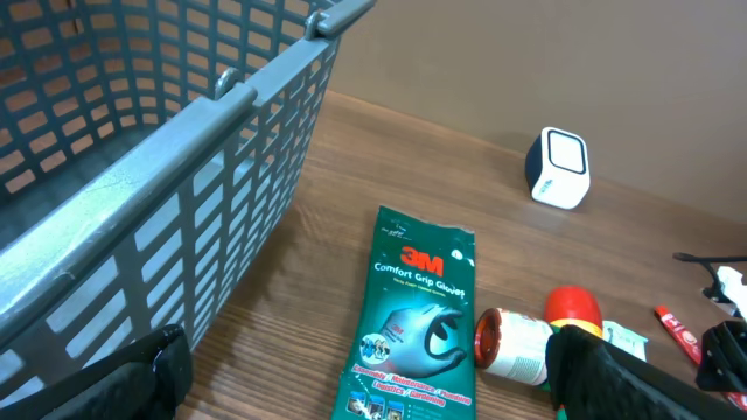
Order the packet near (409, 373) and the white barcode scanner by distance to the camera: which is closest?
the packet
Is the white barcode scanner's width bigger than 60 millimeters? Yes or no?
yes
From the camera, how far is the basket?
114 millimeters or so.
